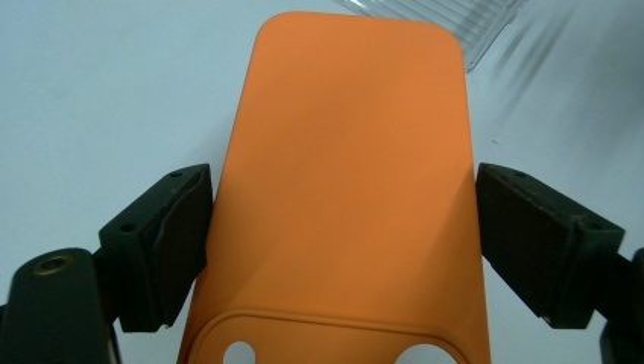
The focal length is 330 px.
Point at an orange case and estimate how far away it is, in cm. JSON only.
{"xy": [340, 279], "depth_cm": 8.1}
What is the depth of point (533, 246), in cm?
7.1
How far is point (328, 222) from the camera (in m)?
0.087
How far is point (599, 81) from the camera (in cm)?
23.4
